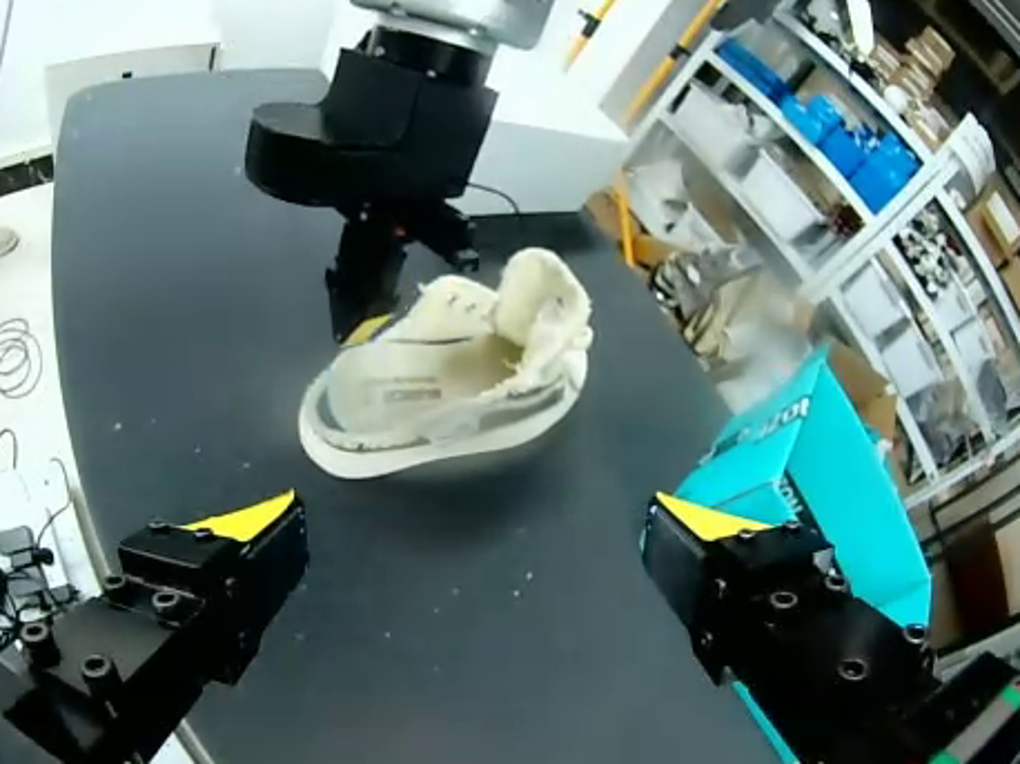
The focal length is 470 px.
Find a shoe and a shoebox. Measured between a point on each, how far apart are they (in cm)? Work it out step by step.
Shoe: at (482, 366), depth ≈ 36.6 cm
Shoebox: at (798, 457), depth ≈ 50.3 cm
Difference across the image ≈ 43.6 cm
Depth difference = 50.3 - 36.6 = 13.7 cm
Total distance = √(difference across the image² + depth difference²) = √(43.6² + 13.7²) = 45.7 cm
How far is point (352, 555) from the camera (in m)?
0.287
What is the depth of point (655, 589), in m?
0.372
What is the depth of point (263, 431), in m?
0.308
